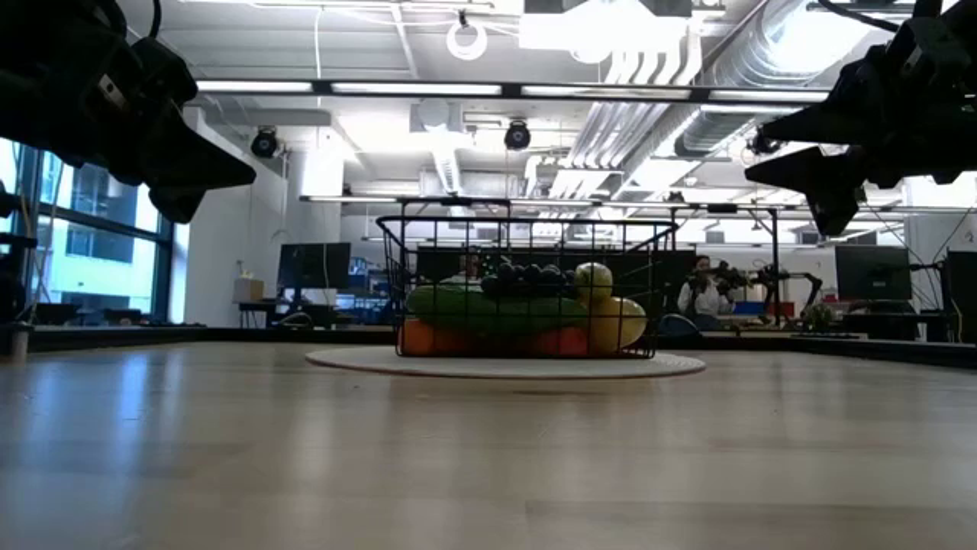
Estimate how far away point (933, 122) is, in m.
0.366
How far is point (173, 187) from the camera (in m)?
0.400
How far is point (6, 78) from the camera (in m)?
0.364
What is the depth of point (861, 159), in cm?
41.6
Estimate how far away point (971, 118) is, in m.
0.362
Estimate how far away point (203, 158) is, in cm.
38.9
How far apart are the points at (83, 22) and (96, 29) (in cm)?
1.5
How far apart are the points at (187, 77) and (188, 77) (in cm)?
0.4
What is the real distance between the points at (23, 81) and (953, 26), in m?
0.714
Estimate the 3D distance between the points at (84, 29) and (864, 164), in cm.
63.3
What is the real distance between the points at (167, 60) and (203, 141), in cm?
7.3
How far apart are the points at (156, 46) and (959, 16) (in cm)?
63.5
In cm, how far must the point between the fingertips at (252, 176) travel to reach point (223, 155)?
2.6
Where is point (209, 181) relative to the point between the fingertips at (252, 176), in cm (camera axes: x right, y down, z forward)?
-2.8, 0.6, -1.2
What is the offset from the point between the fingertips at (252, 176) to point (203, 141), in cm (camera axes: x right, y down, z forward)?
-3.1, -2.4, -1.6
